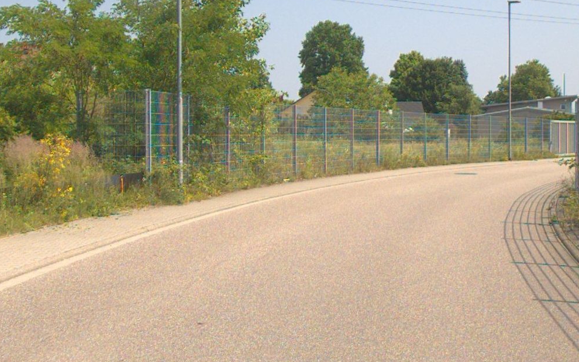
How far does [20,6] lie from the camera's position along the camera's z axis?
18480 mm

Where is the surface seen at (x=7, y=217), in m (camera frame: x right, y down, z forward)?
(-3.94, 0.49, 13.32)

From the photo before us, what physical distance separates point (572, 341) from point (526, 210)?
38.0 feet

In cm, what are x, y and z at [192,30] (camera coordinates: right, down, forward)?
(-210, -308, 2027)

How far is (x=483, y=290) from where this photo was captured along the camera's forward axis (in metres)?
9.17

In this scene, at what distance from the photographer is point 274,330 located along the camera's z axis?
731 centimetres

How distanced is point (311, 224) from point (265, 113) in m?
9.92

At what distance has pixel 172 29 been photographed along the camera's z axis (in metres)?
19.1

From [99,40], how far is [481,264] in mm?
10692

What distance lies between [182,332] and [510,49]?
41592 millimetres

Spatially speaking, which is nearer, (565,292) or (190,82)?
(565,292)

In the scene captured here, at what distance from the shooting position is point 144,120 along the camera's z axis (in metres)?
20.0

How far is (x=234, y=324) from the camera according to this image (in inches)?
301

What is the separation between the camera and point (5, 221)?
13.2 metres

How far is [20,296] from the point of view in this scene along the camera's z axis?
8.68 metres

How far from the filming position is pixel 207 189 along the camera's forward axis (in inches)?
794

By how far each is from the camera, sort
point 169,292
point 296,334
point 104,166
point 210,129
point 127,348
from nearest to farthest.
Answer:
1. point 127,348
2. point 296,334
3. point 169,292
4. point 104,166
5. point 210,129

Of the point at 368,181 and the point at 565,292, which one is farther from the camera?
the point at 368,181

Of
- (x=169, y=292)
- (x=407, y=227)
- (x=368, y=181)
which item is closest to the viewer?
(x=169, y=292)

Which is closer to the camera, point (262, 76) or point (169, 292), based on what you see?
point (169, 292)

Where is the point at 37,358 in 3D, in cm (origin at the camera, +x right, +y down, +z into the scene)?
(-169, 114, 647)

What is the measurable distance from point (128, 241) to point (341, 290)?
4552mm

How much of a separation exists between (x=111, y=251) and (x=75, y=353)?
17.3 feet
